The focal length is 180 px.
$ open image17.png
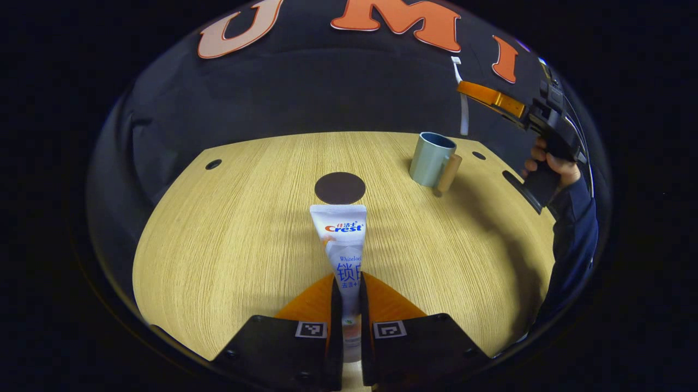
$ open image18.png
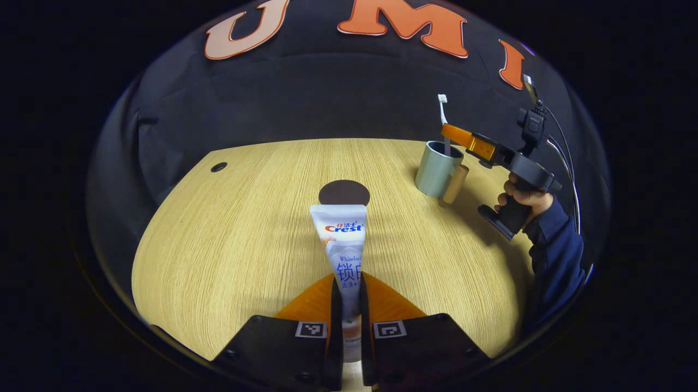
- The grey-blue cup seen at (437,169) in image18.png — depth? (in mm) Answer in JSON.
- {"result_mm": 307}
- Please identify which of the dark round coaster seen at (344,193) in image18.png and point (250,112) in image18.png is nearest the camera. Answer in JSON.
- {"result": "dark round coaster seen at (344,193) in image18.png"}
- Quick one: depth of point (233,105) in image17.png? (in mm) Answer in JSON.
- {"result_mm": 348}
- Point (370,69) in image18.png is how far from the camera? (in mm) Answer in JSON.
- {"result_mm": 371}
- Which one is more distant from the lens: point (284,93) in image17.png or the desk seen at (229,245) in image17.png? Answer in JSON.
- {"result": "point (284,93) in image17.png"}
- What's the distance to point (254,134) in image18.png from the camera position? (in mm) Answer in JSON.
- {"result_mm": 531}
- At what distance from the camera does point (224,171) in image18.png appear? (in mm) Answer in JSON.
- {"result_mm": 412}
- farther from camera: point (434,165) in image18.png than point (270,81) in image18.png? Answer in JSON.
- {"result": false}
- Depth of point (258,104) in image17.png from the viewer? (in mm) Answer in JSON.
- {"result_mm": 364}
